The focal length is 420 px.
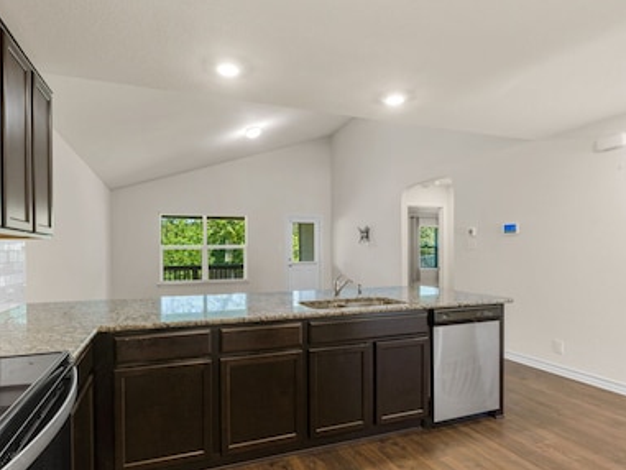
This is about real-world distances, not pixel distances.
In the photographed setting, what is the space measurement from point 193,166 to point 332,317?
5.72m

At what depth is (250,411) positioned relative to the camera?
2299 millimetres

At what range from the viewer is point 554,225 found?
13.7 feet

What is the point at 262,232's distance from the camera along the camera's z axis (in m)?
8.24

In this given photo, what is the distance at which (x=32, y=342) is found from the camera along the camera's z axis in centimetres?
164

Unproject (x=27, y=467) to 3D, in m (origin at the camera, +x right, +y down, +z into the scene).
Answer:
(-0.66, 0.54, 0.92)

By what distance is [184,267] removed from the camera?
25.5 ft

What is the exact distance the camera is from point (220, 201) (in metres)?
7.99

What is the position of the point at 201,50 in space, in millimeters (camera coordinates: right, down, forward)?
(-595, -969, 2237)

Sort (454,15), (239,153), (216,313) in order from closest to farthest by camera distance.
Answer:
(454,15), (216,313), (239,153)

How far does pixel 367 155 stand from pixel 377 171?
1.52ft

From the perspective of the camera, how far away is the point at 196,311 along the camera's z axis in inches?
96.2

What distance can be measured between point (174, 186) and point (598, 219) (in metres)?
6.48

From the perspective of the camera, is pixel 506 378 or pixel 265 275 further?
pixel 265 275

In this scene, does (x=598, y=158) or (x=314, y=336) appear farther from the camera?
(x=598, y=158)

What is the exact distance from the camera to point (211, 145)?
6.22m

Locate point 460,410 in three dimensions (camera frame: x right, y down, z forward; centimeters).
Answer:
(104, 124, 292)

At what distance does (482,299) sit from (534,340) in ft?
5.82

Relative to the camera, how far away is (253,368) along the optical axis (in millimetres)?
2308

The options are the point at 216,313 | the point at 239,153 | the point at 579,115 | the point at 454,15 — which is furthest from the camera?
the point at 239,153

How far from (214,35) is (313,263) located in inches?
267

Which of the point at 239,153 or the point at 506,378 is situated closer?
the point at 506,378

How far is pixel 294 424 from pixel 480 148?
12.9 ft
